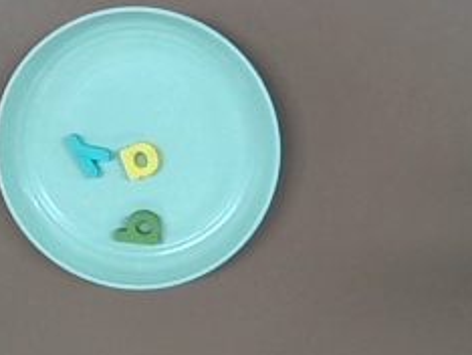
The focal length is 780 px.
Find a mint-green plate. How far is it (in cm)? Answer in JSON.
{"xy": [124, 75], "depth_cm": 55.1}
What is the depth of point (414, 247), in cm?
56.1
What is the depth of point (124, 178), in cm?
56.4
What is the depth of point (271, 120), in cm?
53.0
